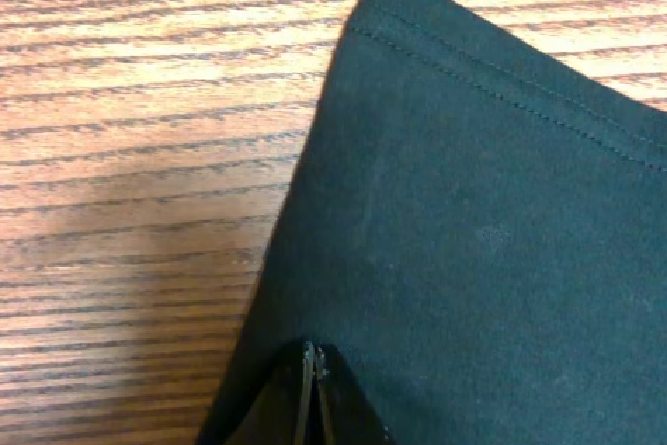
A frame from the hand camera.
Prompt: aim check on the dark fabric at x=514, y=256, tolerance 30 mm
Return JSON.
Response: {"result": false}

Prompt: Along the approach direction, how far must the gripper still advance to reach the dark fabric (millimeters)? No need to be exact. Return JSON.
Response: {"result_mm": 26}

